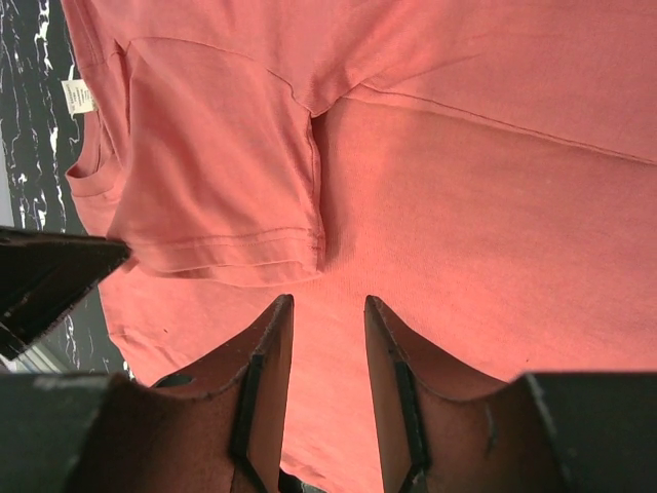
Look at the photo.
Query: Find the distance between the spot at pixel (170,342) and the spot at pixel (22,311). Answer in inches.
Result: 6.4
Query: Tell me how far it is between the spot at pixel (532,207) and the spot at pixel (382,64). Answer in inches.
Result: 3.9
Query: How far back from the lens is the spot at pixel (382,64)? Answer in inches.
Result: 7.7
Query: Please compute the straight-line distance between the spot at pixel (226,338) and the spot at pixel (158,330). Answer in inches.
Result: 3.6
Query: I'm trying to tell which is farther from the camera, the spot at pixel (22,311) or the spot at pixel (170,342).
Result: spot at pixel (170,342)
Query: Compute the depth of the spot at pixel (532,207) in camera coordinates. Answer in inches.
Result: 7.1
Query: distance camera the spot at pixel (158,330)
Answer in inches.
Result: 14.7
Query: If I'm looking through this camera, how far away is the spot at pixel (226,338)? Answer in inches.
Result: 12.7
